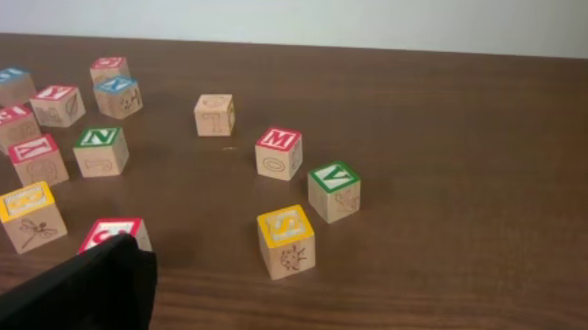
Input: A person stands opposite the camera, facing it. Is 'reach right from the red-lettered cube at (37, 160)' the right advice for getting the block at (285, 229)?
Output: No.
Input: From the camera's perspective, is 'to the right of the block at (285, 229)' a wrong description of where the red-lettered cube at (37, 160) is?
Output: Yes.
